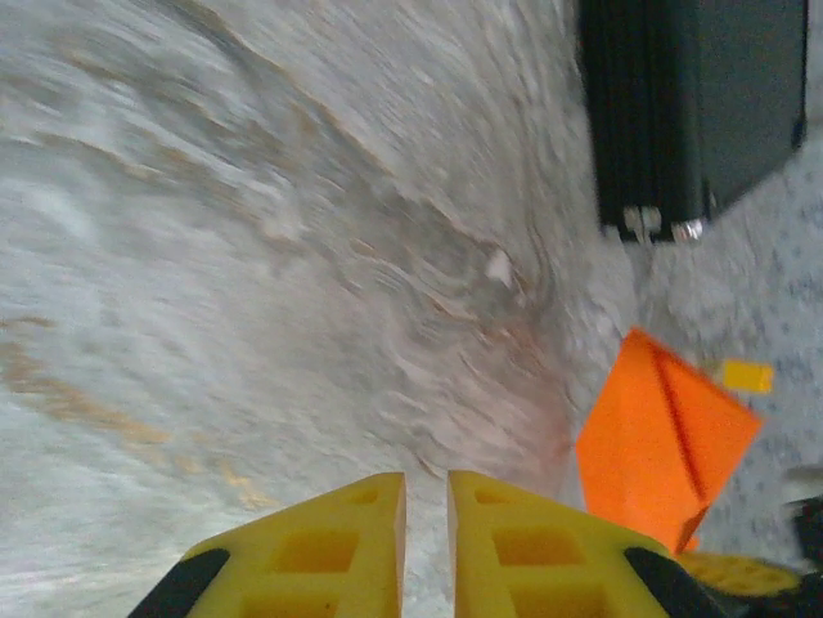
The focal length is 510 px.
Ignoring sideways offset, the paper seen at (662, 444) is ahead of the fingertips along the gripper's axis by 14.3 centimeters.
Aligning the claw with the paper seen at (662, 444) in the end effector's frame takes 12.8 centimeters to the right and 10.9 centimeters down.
